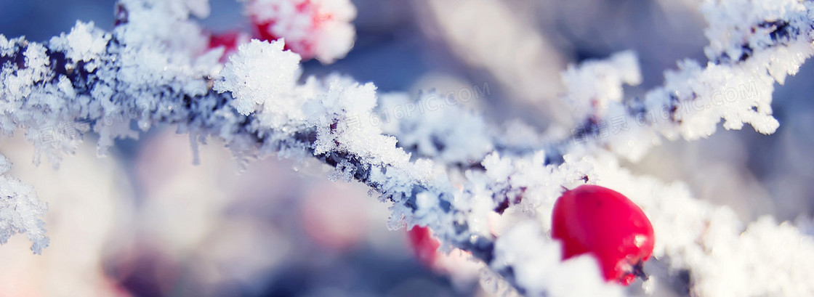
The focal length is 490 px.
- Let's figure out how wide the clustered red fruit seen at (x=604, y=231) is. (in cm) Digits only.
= 0.8
